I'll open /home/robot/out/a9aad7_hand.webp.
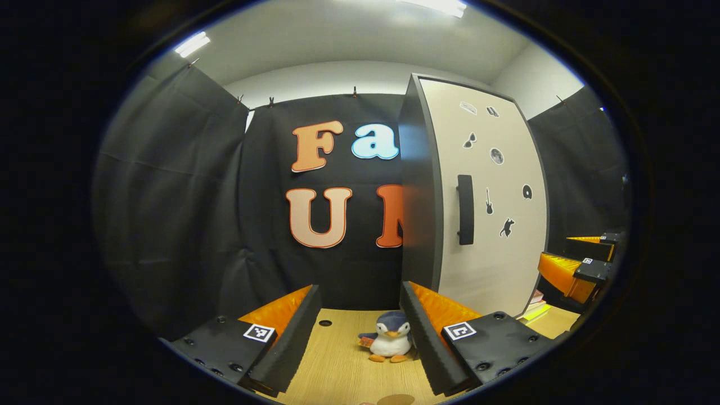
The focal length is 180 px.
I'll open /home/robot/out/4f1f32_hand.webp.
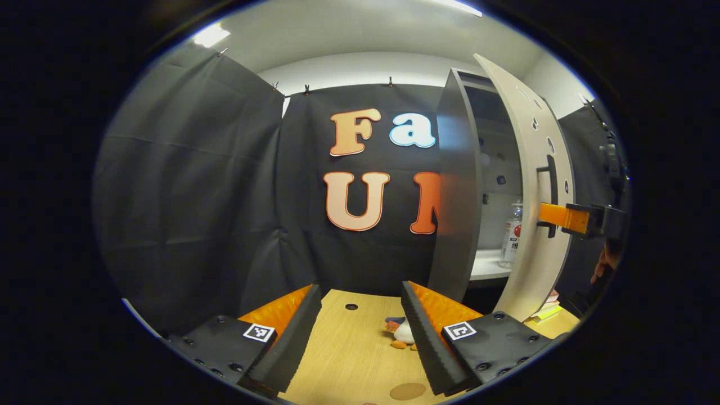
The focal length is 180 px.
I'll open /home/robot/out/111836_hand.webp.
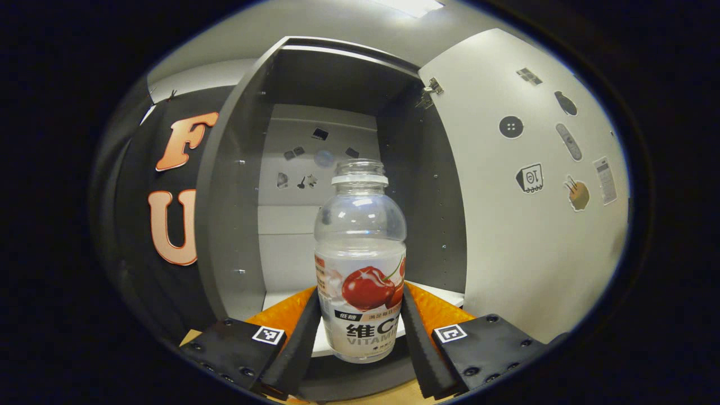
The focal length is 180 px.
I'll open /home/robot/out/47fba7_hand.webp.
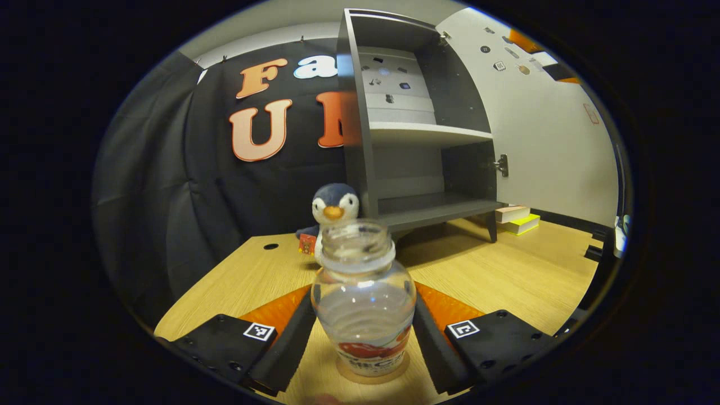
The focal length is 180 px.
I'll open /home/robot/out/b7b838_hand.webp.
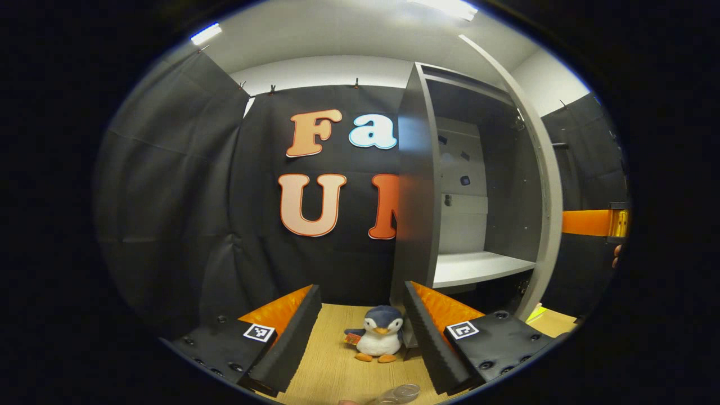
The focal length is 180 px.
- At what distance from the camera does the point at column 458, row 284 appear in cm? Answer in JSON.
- {"answer_cm": 28.7}
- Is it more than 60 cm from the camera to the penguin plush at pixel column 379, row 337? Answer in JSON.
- {"answer": false}
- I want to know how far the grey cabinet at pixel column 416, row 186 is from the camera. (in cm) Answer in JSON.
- {"answer_cm": 42.4}
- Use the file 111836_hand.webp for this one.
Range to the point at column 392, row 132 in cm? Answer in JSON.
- {"answer_cm": 48.3}
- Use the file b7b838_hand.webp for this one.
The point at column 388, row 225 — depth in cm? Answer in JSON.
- {"answer_cm": 73.2}
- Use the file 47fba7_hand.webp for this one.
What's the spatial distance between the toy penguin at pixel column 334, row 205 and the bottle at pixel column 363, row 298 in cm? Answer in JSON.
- {"answer_cm": 25.7}
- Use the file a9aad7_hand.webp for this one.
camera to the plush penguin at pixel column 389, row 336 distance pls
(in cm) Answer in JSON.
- {"answer_cm": 35.7}
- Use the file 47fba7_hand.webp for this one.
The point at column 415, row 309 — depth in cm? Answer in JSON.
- {"answer_cm": 10.1}
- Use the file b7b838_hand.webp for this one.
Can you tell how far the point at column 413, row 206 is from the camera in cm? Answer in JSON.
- {"answer_cm": 43.9}
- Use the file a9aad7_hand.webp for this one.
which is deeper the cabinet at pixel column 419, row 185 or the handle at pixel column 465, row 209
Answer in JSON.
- {"answer": "cabinet"}
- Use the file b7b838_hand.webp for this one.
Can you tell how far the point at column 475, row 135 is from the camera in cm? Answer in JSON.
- {"answer_cm": 61.4}
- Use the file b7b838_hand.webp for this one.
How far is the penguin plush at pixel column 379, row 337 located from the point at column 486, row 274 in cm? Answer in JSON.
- {"answer_cm": 31.6}
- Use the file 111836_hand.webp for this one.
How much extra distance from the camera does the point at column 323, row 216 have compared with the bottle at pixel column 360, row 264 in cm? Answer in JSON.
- {"answer_cm": 2.1}
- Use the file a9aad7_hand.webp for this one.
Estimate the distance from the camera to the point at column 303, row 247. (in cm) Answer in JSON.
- {"answer_cm": 80.4}
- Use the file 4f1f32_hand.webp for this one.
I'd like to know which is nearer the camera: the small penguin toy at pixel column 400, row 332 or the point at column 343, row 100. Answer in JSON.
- {"answer": "small penguin toy at pixel column 400, row 332"}
